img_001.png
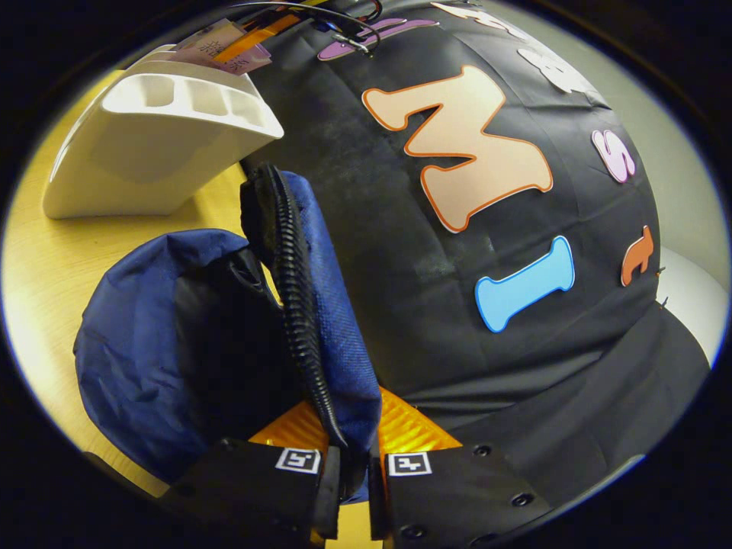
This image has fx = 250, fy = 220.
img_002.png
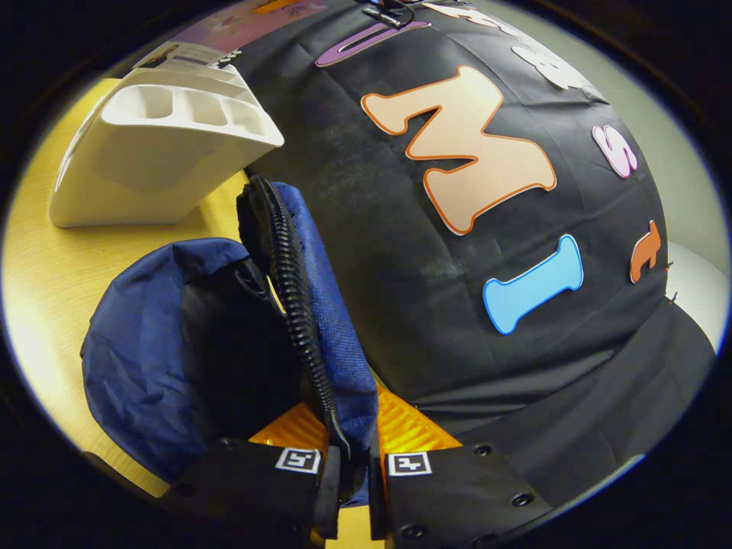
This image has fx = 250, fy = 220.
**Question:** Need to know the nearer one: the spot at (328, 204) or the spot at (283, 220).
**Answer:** The spot at (283, 220) is nearer the lens.

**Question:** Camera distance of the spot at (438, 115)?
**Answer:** Roughly 36.3 cm from the viewpoint.

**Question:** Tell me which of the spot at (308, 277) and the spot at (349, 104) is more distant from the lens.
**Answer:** The spot at (349, 104).

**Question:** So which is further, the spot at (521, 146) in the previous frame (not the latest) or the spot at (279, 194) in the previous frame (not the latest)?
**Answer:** The spot at (521, 146) in the previous frame (not the latest) is the more distant one.

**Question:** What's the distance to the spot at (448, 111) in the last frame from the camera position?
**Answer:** Approximately 35.5 cm.

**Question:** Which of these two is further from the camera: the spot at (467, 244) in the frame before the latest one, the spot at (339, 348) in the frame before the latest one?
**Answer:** The more distant is the spot at (467, 244) in the frame before the latest one.

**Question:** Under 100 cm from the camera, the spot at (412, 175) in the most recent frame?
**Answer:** yep

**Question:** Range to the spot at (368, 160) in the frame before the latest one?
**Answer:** Looks like 43.3 cm.

